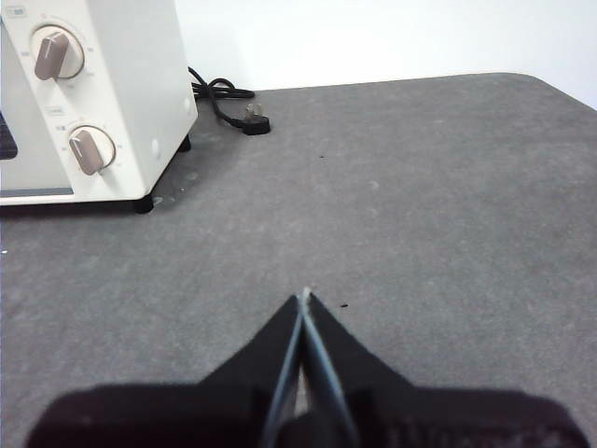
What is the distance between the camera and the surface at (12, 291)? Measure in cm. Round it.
32 cm
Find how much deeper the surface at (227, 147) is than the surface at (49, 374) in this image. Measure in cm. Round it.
28 cm
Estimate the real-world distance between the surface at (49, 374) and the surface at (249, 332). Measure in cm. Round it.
12 cm
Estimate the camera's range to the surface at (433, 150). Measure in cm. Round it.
49 cm
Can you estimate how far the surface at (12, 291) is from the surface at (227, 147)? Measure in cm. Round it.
29 cm
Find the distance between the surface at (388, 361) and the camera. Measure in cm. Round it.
25 cm
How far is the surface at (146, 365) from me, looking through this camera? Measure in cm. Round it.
26 cm
